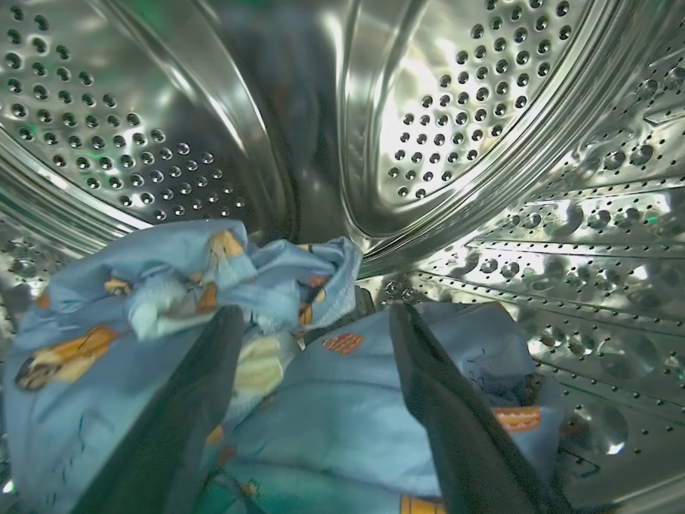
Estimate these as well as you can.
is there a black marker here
no
Could you estimate how far the spot at [489, 62] is from the camera in millimetres? No need to be exact. Reply in plain English.
Estimated at 286 millimeters.
